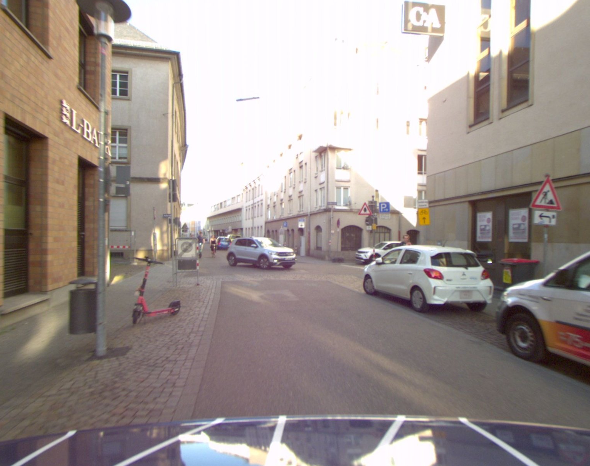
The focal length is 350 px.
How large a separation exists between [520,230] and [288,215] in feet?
87.5

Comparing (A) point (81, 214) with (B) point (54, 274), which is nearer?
(B) point (54, 274)

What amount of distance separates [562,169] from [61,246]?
37.2ft

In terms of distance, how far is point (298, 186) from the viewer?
105ft

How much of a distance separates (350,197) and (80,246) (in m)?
18.8

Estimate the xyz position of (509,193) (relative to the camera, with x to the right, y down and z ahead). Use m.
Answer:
(5.72, -1.05, 9.63)

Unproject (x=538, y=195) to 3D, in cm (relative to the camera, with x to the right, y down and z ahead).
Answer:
(574, -88, 856)

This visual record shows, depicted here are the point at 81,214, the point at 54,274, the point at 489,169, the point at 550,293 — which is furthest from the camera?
the point at 489,169

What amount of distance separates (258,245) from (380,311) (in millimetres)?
9600

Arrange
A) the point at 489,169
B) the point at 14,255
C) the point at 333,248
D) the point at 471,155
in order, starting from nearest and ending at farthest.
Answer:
1. the point at 14,255
2. the point at 489,169
3. the point at 471,155
4. the point at 333,248

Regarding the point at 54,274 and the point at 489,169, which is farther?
the point at 489,169

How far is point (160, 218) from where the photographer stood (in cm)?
2205

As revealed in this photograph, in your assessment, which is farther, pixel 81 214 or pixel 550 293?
pixel 81 214

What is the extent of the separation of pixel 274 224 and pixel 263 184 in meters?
9.41

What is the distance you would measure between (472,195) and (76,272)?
36.9 feet

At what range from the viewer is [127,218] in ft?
71.4

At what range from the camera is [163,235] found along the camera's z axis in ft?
72.5

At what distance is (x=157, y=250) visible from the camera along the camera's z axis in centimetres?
1965

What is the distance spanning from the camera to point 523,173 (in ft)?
29.9

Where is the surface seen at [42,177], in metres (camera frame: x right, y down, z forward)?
(-5.09, -1.11, 6.90)

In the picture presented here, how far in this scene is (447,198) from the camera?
40.6ft

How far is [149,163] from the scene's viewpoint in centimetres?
2191

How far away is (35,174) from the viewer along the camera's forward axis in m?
6.87
